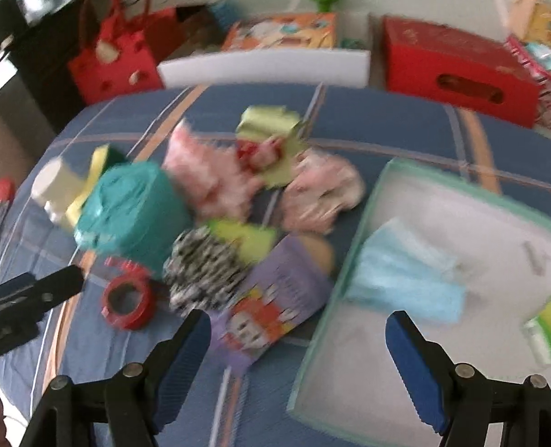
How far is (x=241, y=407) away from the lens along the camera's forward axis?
17.6 centimetres

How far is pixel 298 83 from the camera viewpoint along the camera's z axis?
1.458ft

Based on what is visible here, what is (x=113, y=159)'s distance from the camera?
0.262m

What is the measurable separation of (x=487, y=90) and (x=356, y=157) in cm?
36.5

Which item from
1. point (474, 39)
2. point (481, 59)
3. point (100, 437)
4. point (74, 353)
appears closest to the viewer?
point (100, 437)

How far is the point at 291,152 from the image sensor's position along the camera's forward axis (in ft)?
0.965

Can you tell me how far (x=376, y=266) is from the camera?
195 millimetres

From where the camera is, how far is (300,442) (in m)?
0.156

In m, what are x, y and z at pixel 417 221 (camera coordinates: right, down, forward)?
(0.130, -0.003, 0.234)

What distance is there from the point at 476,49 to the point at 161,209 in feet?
2.111

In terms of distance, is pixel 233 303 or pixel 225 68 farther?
pixel 225 68

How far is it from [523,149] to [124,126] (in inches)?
24.77

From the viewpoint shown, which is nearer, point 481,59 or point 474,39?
point 481,59

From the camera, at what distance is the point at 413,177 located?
0.246 metres

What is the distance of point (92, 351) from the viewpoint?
8.36 inches

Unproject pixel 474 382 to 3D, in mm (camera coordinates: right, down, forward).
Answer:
(57, 46, 56)

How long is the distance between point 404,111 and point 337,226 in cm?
22.0

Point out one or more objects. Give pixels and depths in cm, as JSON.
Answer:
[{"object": "purple packet", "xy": [277, 304], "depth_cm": 18.6}, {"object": "light blue cloth", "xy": [410, 281], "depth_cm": 18.3}, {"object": "black-and-white cloth", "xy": [209, 267], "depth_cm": 16.8}, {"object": "red box", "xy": [460, 67], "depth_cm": 36.8}]
